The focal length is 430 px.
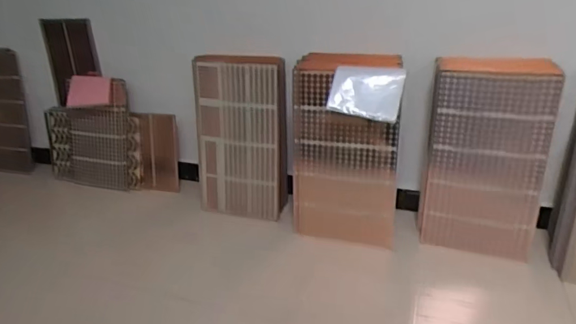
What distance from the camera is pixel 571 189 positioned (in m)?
1.260

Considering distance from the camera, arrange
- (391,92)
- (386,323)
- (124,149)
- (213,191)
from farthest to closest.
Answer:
(124,149) > (213,191) > (386,323) > (391,92)

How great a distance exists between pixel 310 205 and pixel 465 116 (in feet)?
1.884

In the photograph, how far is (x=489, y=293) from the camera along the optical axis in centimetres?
139.3

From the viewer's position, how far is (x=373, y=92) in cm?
127.9

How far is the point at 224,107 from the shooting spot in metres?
1.594

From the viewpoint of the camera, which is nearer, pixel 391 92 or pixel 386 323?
pixel 391 92

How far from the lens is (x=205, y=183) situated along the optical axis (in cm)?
167.6

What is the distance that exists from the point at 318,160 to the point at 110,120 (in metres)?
0.936

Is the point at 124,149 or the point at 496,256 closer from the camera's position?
the point at 496,256

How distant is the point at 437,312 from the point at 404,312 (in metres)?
0.106

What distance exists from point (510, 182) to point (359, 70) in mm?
591

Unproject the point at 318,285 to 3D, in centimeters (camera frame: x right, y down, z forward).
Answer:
(10.2, 41.8, 145.3)

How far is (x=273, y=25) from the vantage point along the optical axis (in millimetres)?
1804

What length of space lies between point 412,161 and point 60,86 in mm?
1443

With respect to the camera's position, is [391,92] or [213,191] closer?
[391,92]

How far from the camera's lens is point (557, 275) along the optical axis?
51.39 inches

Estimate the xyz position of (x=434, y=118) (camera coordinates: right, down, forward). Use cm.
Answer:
(45.8, -13.5, 134.4)

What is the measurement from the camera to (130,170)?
183.9 centimetres

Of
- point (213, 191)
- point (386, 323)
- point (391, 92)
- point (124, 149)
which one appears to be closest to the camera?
point (391, 92)

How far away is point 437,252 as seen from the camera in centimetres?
145.8

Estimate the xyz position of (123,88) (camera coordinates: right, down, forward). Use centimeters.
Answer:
(-68.6, -30.8, 179.6)

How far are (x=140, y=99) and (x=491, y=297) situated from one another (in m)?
1.548
